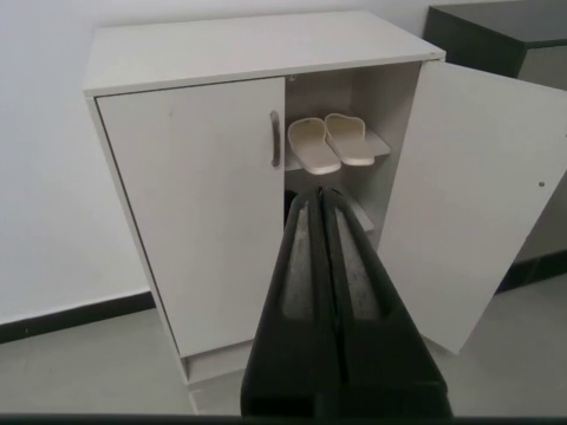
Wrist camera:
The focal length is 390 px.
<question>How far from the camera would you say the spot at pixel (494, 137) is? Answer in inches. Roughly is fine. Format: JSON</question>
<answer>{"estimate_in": 24}</answer>
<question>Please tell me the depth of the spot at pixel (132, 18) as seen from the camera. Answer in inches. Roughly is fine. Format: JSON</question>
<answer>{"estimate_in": 28}</answer>
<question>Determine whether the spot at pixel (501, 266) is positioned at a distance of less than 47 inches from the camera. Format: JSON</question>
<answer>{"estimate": true}</answer>
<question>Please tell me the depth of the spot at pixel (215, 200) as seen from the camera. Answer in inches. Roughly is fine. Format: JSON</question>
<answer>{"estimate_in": 25}</answer>
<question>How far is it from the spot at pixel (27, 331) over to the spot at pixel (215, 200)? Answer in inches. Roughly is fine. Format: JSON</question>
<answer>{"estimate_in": 33}</answer>
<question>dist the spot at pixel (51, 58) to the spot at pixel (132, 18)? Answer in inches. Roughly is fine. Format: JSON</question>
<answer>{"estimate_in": 7}</answer>
